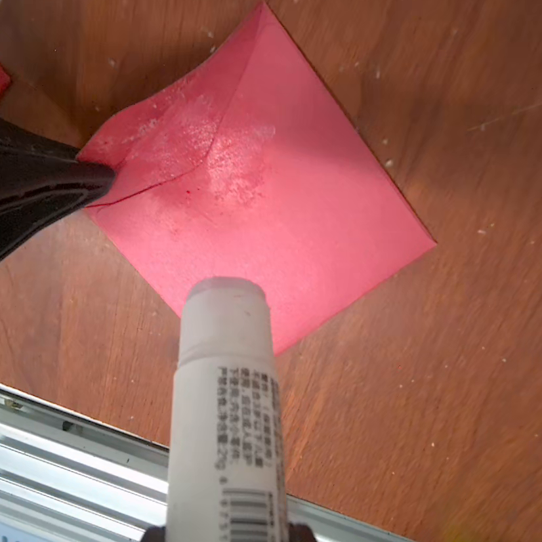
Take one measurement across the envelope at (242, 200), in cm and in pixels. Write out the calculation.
True size ≈ 11.2 cm
Edge pixels: (163, 89), (327, 320)
Size in the image = √((327 − 163)² + (320 − 89)²) = 283 px
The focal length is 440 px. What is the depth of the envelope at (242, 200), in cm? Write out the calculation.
Distance = focal length × true size ÷ size in the image = 440 × 11.2 ÷ 283 = 17.4 cm
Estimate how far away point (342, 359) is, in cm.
20.5
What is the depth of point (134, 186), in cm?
18.8
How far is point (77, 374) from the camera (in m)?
0.240
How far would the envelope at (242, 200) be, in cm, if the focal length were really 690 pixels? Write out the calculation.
Distance = focal length × true size ÷ size in the image = 690 × 11.2 ÷ 283 = 27.3 cm
